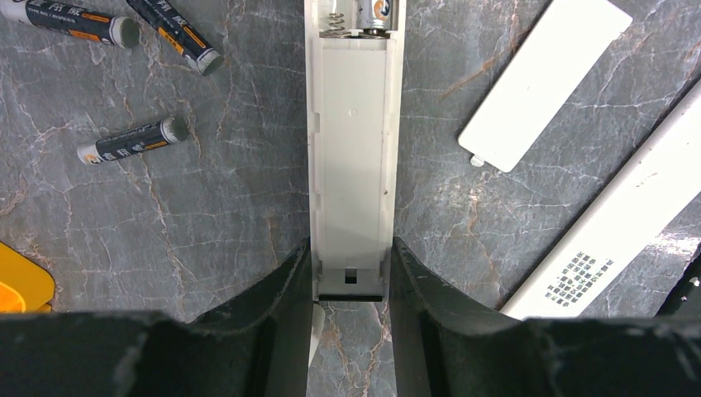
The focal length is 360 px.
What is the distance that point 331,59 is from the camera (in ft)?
0.34

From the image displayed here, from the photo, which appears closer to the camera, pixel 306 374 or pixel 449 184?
pixel 306 374

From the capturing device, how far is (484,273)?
0.15 meters

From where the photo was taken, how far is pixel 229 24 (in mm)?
125

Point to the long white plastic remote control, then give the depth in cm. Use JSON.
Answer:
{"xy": [352, 149], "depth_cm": 11.2}

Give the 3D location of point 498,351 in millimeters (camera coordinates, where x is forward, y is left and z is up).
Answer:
(43, -17, -18)

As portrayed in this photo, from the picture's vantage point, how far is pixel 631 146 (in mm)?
130

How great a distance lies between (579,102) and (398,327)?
0.10m

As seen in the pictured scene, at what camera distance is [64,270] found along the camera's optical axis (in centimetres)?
17.0

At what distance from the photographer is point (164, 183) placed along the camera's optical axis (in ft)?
0.49

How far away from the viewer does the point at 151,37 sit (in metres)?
0.13

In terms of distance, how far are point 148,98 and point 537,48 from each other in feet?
0.47

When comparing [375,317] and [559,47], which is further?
[375,317]

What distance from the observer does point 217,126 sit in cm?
13.9

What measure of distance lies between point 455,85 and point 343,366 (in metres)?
0.14

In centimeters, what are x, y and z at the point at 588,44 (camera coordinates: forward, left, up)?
(11.5, -7.6, 5.1)

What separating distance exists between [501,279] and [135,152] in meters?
0.16

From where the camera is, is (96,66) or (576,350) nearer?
(576,350)
